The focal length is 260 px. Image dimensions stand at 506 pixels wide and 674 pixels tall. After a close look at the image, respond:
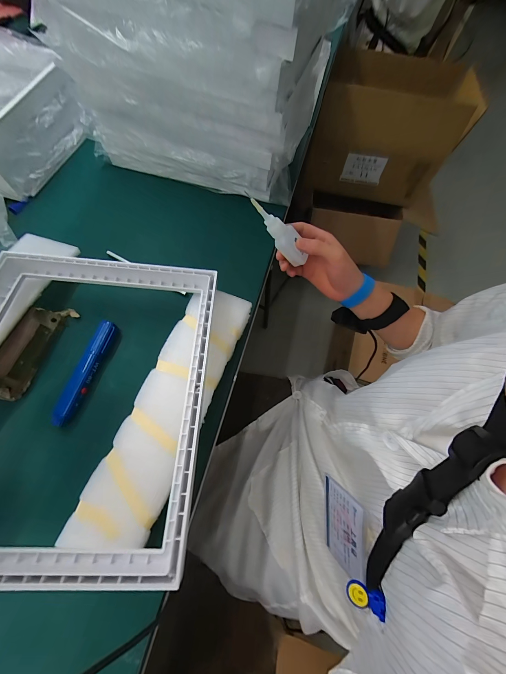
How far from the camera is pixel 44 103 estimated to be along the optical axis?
425 millimetres

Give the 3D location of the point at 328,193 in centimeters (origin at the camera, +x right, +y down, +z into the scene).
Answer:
(31.4, -60.1, 108.4)

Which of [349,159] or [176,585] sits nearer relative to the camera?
[176,585]

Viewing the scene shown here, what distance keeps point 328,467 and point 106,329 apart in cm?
36.2

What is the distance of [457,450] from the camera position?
0.190m

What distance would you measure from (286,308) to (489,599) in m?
0.987

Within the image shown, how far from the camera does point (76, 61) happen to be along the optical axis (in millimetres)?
351

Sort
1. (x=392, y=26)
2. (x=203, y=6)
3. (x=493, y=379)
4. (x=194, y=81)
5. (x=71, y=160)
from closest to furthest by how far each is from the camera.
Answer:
(x=493, y=379) < (x=203, y=6) < (x=194, y=81) < (x=71, y=160) < (x=392, y=26)

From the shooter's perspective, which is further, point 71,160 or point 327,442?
point 71,160

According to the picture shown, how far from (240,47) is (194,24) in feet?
0.178

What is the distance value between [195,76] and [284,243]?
0.746ft

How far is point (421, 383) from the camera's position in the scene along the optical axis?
0.800 ft

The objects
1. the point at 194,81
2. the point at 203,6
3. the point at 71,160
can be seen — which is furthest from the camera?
the point at 71,160

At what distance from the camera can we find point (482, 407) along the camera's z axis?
195 mm

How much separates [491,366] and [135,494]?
1.151 feet

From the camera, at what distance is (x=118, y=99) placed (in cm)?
38.5

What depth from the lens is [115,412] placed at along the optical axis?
1.162 ft

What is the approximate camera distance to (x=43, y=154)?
0.454 m

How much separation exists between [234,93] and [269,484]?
580 millimetres

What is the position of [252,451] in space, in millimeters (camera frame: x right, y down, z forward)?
(0, 222, 503)

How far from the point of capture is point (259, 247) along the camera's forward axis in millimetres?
594

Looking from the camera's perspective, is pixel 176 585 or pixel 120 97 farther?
pixel 120 97

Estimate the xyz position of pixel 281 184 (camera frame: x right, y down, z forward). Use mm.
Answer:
(55, -297, 504)
